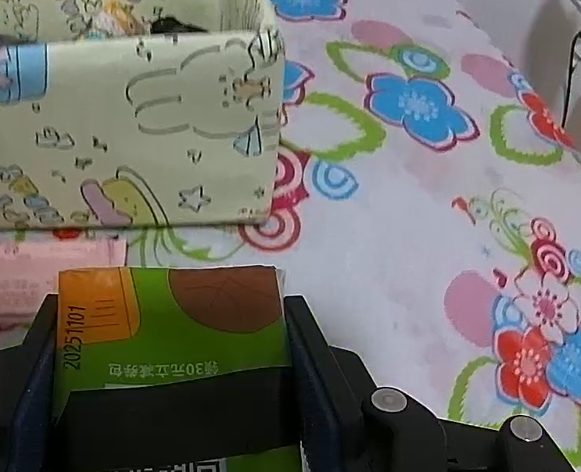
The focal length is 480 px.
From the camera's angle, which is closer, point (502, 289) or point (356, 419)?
point (356, 419)

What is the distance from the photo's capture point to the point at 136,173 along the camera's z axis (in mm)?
181

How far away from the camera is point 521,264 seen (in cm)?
22.9

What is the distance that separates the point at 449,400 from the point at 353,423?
4.82 inches

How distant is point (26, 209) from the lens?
18.7 cm

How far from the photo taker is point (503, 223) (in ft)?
0.805

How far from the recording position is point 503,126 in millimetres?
306

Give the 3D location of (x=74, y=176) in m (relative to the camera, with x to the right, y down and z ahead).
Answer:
(-0.086, -0.023, 0.177)

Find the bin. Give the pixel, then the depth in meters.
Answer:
(61, 128), 0.158 meters

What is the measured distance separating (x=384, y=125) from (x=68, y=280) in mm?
228

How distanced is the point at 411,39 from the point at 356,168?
18.1 cm

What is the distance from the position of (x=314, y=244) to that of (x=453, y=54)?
9.56 inches

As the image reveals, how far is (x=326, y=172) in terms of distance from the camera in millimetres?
254

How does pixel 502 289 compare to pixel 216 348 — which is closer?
pixel 216 348

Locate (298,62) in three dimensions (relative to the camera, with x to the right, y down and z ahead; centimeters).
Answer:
(0.9, -12.1, 32.5)

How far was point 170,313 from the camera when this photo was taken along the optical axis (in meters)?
0.101

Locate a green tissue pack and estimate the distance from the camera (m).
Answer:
[174,354], 0.096 m

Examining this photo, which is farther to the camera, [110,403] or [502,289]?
[502,289]

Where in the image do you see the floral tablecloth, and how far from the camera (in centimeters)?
[450,214], 24.6 centimeters

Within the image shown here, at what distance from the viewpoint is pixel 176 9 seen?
0.267m
